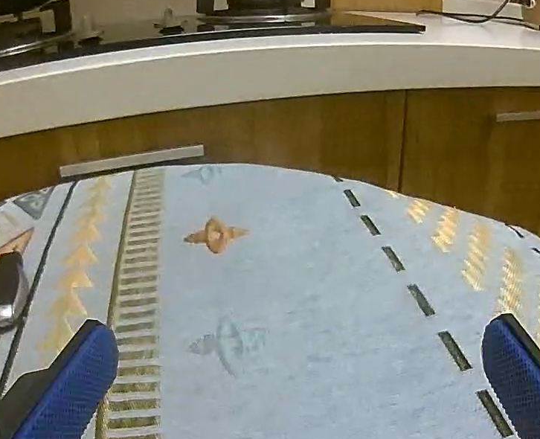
Prompt: Is the distance from the camera to pixel (253, 295) greater than the distance to pixel (385, 57)?
Response: no

Prompt: Could you estimate how far pixel (437, 188) is from the camera? No need to be exact. Tell me briefly.
Response: Looks like 550 millimeters.

Prompt: Is the distance from the camera to pixel (387, 319) greater than the distance to pixel (140, 108)?
Response: no

Prompt: Say whether pixel (291, 13) is located less than 1400 millimeters from the camera that shot this.
Response: yes

Prompt: I'd like the distance from the camera to pixel (295, 185). No need to be exact. Tell me briefly.
Response: Roughly 369 millimeters.

Prompt: If you measured straight from pixel (437, 188) to pixel (291, 13) with a ruler, what would you get? No need to be exact. Tell me briefly.
Response: Approximately 325 millimeters.

